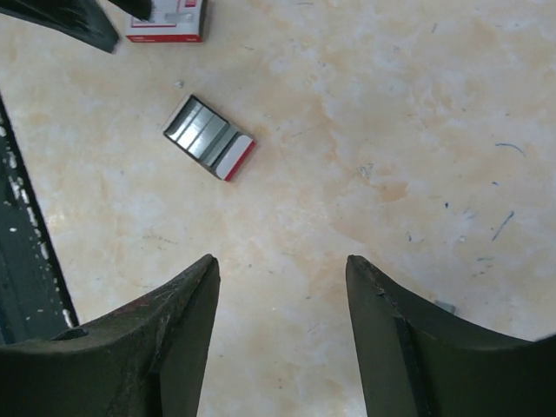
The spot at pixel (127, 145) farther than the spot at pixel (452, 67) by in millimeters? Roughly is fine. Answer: 60
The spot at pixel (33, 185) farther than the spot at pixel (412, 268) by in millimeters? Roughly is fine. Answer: 87
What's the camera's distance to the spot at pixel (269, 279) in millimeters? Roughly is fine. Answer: 284
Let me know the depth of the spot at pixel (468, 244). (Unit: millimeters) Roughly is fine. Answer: 253
